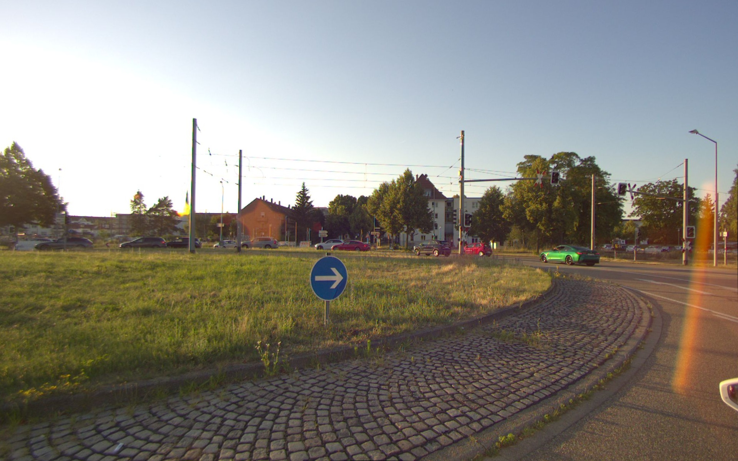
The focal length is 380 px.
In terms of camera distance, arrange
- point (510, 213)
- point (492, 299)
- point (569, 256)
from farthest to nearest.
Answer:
point (510, 213) → point (569, 256) → point (492, 299)

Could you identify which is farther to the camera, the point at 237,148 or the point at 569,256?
the point at 237,148

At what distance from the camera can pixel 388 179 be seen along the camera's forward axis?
7110 cm

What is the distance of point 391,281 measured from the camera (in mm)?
9719

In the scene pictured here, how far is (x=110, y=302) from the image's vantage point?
599 cm

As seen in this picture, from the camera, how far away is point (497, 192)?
6012cm

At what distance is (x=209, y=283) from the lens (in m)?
8.10

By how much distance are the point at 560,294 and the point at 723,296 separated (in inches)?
210

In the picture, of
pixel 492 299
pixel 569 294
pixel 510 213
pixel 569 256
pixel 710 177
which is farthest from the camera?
pixel 510 213

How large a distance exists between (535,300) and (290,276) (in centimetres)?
585

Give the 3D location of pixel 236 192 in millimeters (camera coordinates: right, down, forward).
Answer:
(-11863, -3426, 33177)

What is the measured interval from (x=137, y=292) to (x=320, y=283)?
4312 mm

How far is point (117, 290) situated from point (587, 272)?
57.9 ft

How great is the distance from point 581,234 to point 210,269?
2427 inches

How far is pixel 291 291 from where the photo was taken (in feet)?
24.4

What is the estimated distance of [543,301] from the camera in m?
8.14

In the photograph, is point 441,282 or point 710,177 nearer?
point 441,282

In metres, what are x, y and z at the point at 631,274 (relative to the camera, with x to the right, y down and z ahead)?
(11.46, 1.75, 16.70)

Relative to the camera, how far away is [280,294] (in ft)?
23.5

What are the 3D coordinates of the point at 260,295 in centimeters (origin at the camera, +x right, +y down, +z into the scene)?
(-208, 111, 707)

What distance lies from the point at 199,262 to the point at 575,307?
1146 centimetres

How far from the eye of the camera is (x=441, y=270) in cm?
1398

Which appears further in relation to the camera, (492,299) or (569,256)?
(569,256)
